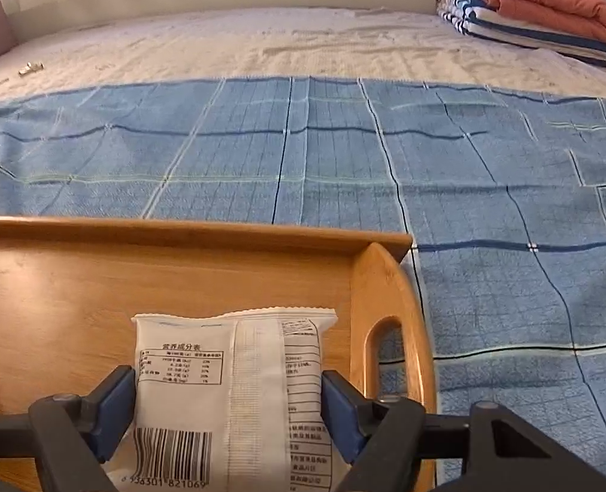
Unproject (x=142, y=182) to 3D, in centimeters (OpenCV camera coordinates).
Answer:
(-15.3, -6.3, 40.8)

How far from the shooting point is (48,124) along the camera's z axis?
545mm

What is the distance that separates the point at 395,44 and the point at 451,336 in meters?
0.814

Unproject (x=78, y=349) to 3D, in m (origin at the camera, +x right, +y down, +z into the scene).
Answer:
(-0.135, 0.063, 0.240)

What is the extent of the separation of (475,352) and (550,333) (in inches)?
2.43

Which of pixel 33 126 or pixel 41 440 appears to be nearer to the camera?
pixel 41 440

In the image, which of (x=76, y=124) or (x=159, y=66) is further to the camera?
(x=159, y=66)

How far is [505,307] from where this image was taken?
0.917 ft

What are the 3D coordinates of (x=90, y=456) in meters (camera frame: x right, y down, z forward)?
(-0.035, 0.036, 0.063)

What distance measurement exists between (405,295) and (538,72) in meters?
0.808

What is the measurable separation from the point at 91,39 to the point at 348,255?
1209 mm

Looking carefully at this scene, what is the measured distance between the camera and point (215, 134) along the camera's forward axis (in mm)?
498

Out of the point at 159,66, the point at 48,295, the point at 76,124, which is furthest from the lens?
the point at 159,66

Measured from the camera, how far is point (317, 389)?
13.1cm

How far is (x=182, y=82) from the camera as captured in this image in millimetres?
666

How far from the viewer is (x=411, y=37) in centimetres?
96.9

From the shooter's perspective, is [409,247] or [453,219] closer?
[409,247]

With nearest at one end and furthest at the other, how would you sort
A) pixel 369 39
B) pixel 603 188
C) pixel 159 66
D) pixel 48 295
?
1. pixel 48 295
2. pixel 603 188
3. pixel 159 66
4. pixel 369 39

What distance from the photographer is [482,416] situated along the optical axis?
8.5cm

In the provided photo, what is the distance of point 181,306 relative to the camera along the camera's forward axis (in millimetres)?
273

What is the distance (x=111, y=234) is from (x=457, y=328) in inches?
9.97

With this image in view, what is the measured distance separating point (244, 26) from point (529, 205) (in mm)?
942

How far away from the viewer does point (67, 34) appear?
125.9 centimetres
